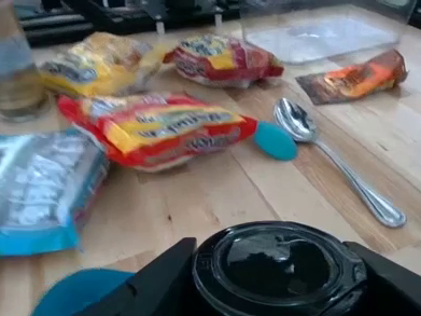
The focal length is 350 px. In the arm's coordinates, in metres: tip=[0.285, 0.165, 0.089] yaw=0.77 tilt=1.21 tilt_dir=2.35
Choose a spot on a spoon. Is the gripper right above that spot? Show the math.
Spoon: at (335, 162)
Going straight down, the gripper lands at: (271, 255)
Offset right in the picture ≈ 0.074 m
Offset up in the picture ≈ 0.191 m
Picture right, in the arm's axes = (cos(yaw), sin(yaw)) = (cos(0.77), sin(0.77)) = (0.718, 0.696)
Picture up, in the arm's axes = (-sin(yaw), cos(yaw)) = (-0.696, 0.718)
Move = offset right · picture right + offset up · picture up = 0.074 · (0.718, 0.696) + 0.191 · (-0.696, 0.718) = (-0.080, 0.189) m
Goal = tip + move = (0.285, 0.165) + (-0.080, 0.189) = (0.205, 0.354) m
Length of the move = √((-0.080)² + 0.189²) = 0.205 m
Lined up (within 0.02 m)? 0.205 ≥ 0.02, so no
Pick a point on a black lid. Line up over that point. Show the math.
Black lid: at (277, 269)
Going straight down, the gripper lands at: (271, 255)
Offset right in the picture ≈ -0.001 m
Offset up in the picture ≈ -0.017 m
Picture right, in the arm's axes = (cos(yaw), sin(yaw)) = (cos(0.77), sin(0.77)) = (0.718, 0.696)
Picture up, in the arm's axes = (-sin(yaw), cos(yaw)) = (-0.696, 0.718)
Move = offset right · picture right + offset up · picture up = -0.001 · (0.718, 0.696) + (-0.017) · (-0.696, 0.718) = (0.011, -0.013) m
Goal = tip + move = (0.285, 0.165) + (0.011, -0.013) = (0.296, 0.152) m
Length of the move = √(0.011² + (-0.013)²) = 0.017 m
Lined up already (within 0.02 m)? 0.017 < 0.02, so yes
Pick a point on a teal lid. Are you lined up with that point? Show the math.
Teal lid: at (277, 140)
Going straight down, the gripper lands at: (271, 255)
Offset right in the picture ≈ 0.023 m
Offset up in the picture ≈ 0.215 m
Picture right, in the arm's axes = (cos(yaw), sin(yaw)) = (cos(0.77), sin(0.77)) = (0.718, 0.696)
Picture up, in the arm's axes = (-sin(yaw), cos(yaw)) = (-0.696, 0.718)
Move = offset right · picture right + offset up · picture up = 0.023 · (0.718, 0.696) + 0.215 · (-0.696, 0.718) = (-0.133, 0.170) m
Goal = tip + move = (0.285, 0.165) + (-0.133, 0.170) = (0.152, 0.335) m
Length of the move = √((-0.133)² + 0.170²) = 0.216 m
Lined up (within 0.02 m)? 0.216 ≥ 0.02, so no
